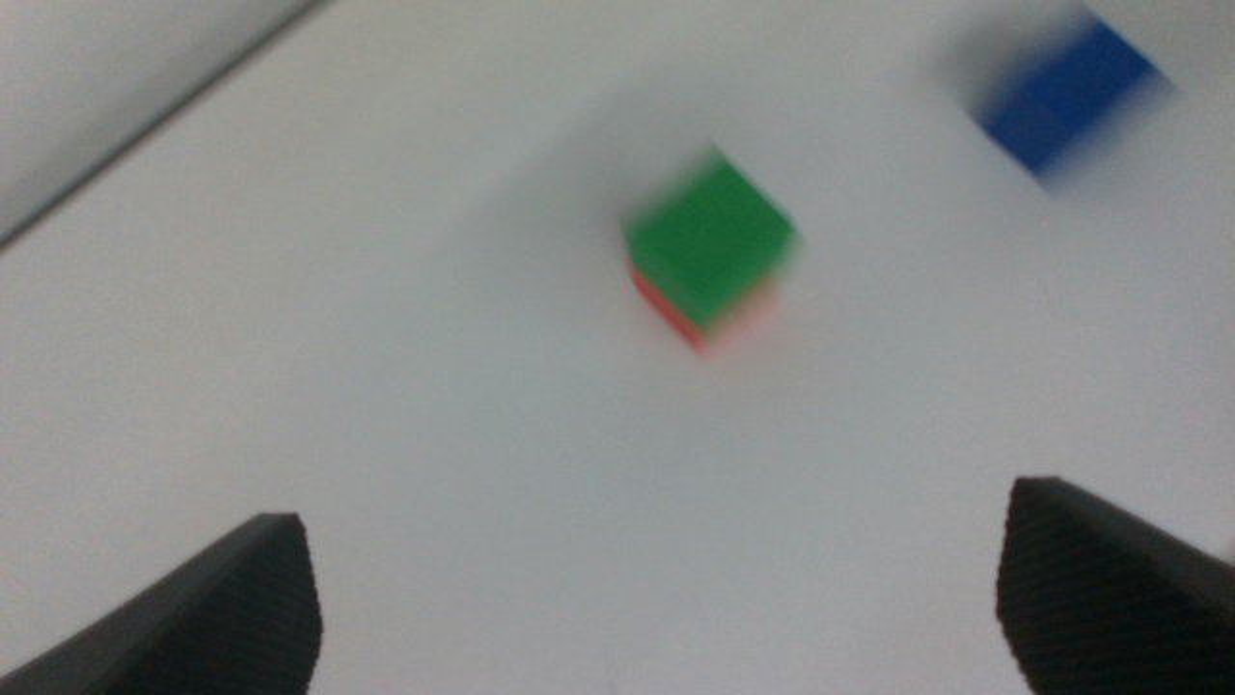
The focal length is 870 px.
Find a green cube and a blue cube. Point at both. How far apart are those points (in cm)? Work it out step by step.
Green cube: pixel (713, 230), depth ≈ 33.9 cm
Blue cube: pixel (1068, 95), depth ≈ 39.1 cm
Difference across the image ≈ 17.6 cm
Depth difference = 39.1 - 33.9 = 5.2 cm
Straight-line distance = √(difference across the image² + depth difference²) = √(17.6² + 5.2²) = 18.4 cm
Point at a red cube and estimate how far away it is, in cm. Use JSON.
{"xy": [691, 317], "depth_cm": 37.7}
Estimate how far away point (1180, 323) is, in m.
0.41
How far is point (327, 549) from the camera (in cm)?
42.4
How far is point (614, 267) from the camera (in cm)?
44.2
